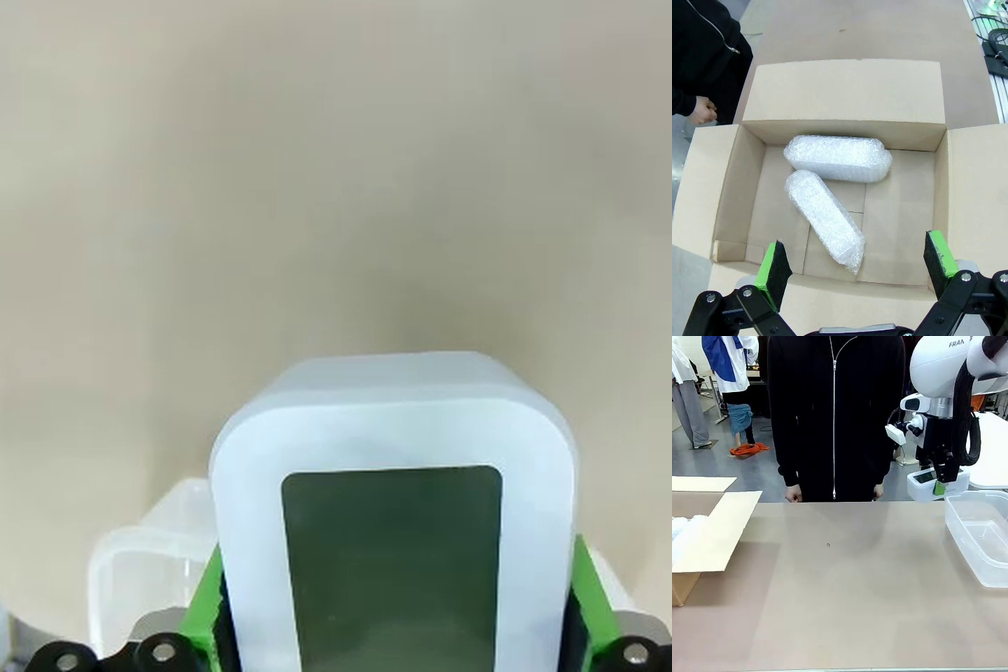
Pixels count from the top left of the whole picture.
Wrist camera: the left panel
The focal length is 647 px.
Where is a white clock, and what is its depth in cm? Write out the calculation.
Position in the image: (393, 519)
Edges: (224, 565), (569, 567)
Size in pixels = √((569 − 224)² + (567 − 565)²) = 345 px
True size ≈ 6.1 cm
Depth = focal length × true size / size in pixels = 647 × 6.1 / 345 = 11.4 cm
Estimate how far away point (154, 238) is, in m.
0.351
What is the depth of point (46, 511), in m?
0.428
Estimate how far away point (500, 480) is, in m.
0.104
